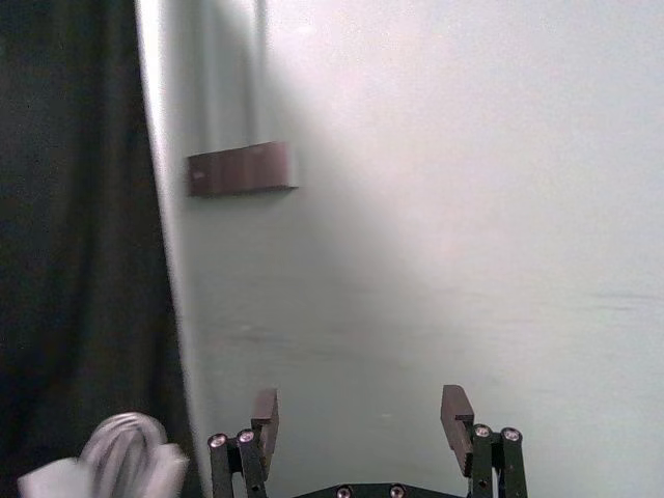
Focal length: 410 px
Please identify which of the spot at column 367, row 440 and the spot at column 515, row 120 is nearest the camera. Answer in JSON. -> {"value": "spot at column 515, row 120"}
